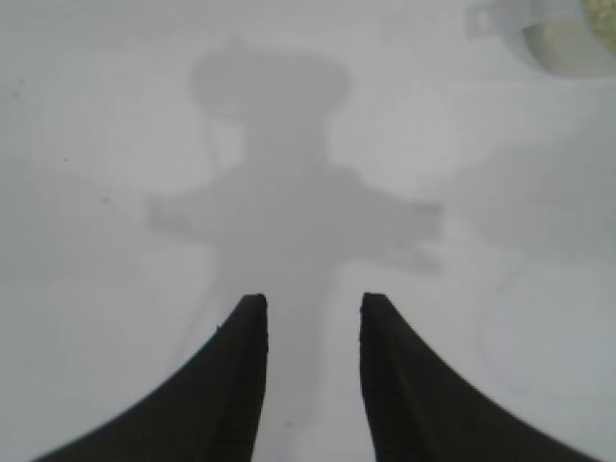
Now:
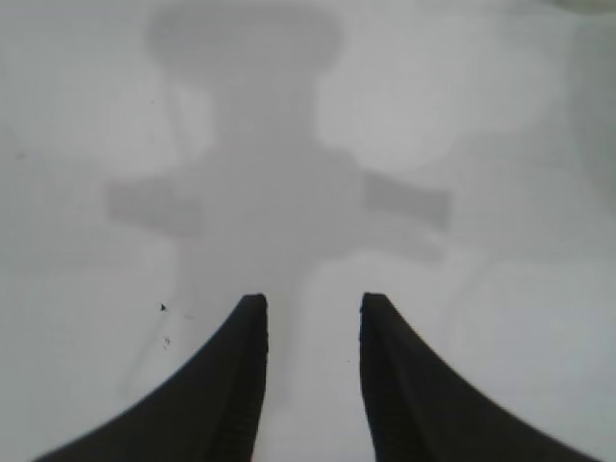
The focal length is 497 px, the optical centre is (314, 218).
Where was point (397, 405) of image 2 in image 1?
on the gripper
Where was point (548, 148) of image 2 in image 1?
[547, 186]
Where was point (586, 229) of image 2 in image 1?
[586, 256]
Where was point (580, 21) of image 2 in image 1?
[569, 80]
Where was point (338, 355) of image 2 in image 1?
hidden
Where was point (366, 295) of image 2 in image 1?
on the gripper
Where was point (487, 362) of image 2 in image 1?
[503, 377]
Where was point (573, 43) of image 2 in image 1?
[564, 98]
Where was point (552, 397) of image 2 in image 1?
[565, 411]
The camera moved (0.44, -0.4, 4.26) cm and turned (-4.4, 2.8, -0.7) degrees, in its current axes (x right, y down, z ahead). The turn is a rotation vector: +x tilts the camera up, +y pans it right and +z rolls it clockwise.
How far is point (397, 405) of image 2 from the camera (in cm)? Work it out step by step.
In image 1: it moves with the camera, so can't triangulate
Depth by eye ~ 8.3 cm
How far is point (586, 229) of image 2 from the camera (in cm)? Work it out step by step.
In image 1: (586, 256)
Lens distortion: small
With the camera's turn undone = (586, 256) rotated by (4.4, -2.8, 0.7) degrees = (554, 220)
Shift in x = 554 - 586 = -32 px
Pixels from centre = 554 - 314 = 240 px
Depth = (focal length * move right - pixels from centre * move ahead) / shift = (497 * 0.44 - 240 * 4.26) / (-32) = (218.68 - 1022.4) / (-32) = -803.72 / (-32) = 25.1 cm
